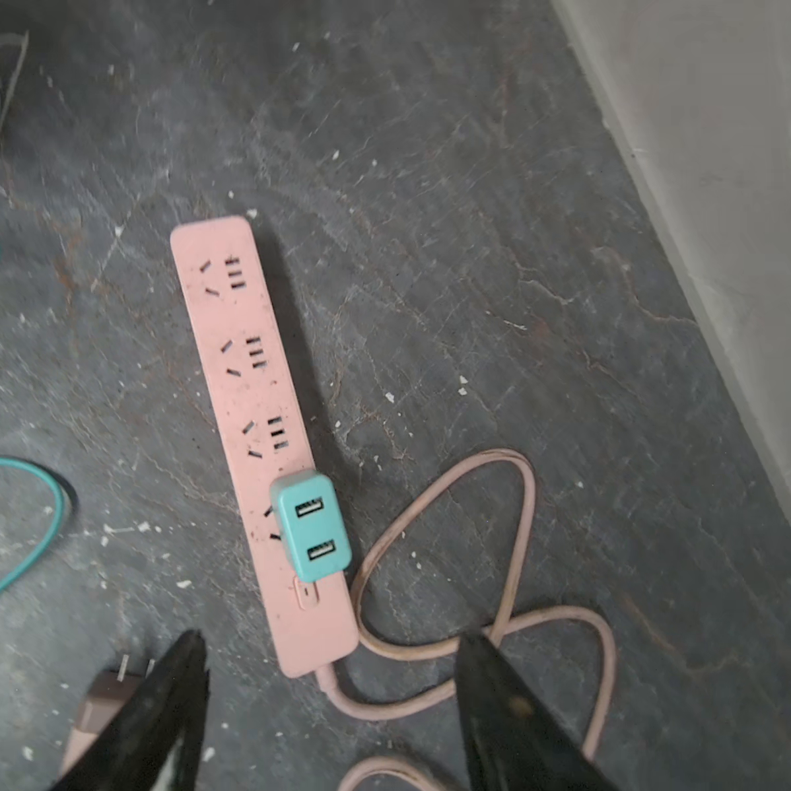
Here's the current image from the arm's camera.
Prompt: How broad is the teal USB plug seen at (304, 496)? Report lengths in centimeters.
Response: That'd be about 2.7 centimeters.

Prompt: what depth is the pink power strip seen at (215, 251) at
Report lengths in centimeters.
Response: Estimated at 23.6 centimeters.

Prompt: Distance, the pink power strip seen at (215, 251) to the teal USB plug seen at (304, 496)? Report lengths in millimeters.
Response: approx 131 millimeters

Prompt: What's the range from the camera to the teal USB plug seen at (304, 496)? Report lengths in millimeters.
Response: The camera is 192 millimeters from the teal USB plug seen at (304, 496).

